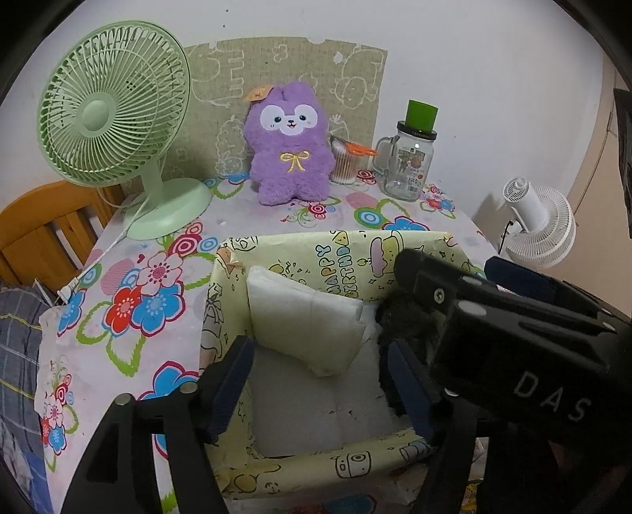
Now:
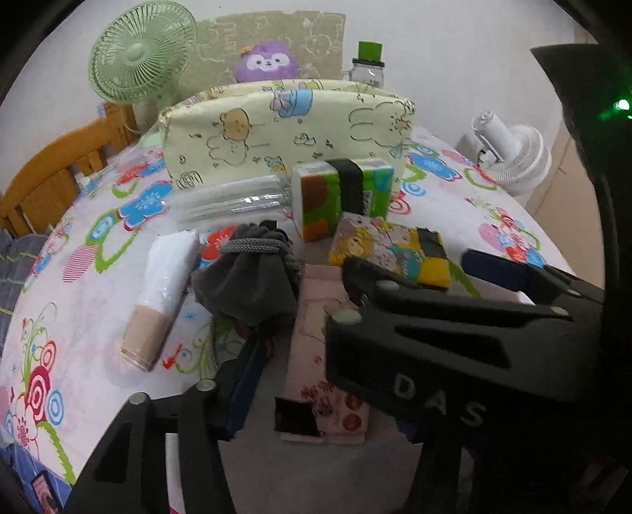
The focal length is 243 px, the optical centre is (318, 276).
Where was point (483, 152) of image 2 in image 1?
[510, 224]
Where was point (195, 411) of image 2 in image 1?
on the gripper
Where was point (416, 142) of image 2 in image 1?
hidden
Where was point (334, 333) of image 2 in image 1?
on the gripper
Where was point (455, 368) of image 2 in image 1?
on the gripper
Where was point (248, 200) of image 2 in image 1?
hidden
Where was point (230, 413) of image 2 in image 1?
on the gripper
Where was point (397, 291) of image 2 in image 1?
on the gripper
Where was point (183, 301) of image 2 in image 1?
out of view
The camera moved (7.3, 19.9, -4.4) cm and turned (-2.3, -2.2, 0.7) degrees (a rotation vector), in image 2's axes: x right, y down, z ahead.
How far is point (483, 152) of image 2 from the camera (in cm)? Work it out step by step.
Same point in image 1: (510, 224)
Lens distortion: too large to triangulate
Estimated depth ≈ 54.9 cm
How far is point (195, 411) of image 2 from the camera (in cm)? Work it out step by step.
Same point in image 1: it moves with the camera, so can't triangulate
Estimated depth ≈ 5.5 cm
